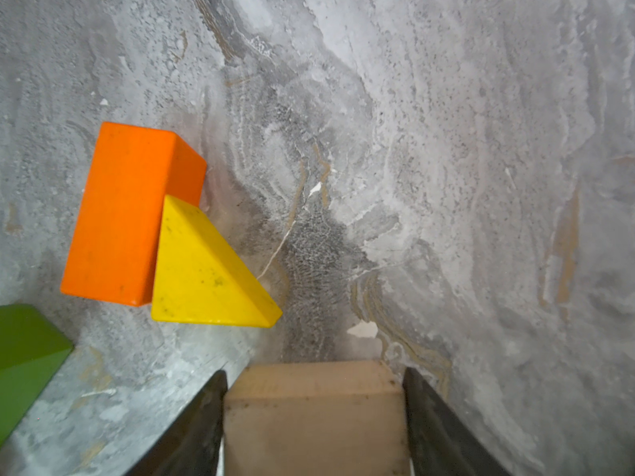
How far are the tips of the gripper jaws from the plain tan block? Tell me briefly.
About 0.7 inches from the plain tan block.
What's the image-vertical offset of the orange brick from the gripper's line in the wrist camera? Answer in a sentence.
It's 2.0 inches up.
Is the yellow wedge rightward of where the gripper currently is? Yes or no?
no
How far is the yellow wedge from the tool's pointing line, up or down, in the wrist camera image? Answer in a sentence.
Go 1.4 inches up.
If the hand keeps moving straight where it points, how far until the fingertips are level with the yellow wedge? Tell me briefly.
About 0.5 inches, forward only.
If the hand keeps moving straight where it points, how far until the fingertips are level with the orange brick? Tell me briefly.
0.9 inches along the approach axis.
